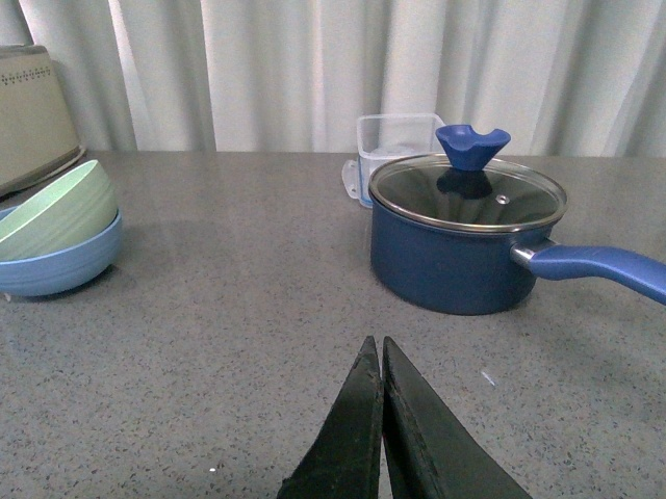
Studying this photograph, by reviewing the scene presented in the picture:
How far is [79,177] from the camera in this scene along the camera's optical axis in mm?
397

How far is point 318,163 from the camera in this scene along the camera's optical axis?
2.276ft

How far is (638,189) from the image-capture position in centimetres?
60.0

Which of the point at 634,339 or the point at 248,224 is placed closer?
the point at 634,339

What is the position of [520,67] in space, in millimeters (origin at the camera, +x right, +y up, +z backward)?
(301, 302, -659)

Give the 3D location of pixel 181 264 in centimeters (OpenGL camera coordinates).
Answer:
(-15.6, -1.0, -42.6)

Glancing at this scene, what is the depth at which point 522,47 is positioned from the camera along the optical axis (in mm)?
643

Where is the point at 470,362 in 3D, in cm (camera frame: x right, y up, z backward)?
(10.1, -7.9, -30.3)

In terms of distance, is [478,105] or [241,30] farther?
[478,105]

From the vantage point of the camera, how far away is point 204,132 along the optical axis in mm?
776

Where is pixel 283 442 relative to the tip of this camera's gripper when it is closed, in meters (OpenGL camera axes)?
(-0.038, -0.091, -0.148)

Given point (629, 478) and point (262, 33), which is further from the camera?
point (262, 33)

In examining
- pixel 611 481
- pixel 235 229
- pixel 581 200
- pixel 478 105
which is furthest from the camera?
pixel 478 105

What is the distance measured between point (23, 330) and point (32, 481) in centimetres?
15.5

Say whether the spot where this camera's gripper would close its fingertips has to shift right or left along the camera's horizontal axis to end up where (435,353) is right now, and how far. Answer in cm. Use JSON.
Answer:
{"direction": "right", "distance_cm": 6.9}

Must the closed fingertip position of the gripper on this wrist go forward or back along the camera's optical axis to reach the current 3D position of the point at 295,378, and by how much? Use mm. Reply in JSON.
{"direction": "forward", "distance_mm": 191}

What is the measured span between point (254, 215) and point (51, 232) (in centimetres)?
23.8

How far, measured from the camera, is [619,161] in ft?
2.32

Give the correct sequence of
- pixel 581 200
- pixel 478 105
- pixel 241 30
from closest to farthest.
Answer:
pixel 581 200, pixel 241 30, pixel 478 105

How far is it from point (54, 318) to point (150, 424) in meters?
0.16

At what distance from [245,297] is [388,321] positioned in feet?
0.43

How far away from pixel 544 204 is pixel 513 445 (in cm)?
18.6

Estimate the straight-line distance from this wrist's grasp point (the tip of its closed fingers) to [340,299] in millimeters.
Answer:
271

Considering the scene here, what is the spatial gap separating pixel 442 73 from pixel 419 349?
1.762 ft

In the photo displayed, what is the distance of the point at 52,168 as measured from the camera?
65.2 cm

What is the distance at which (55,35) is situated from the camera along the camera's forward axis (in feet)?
2.16

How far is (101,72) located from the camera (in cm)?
71.5
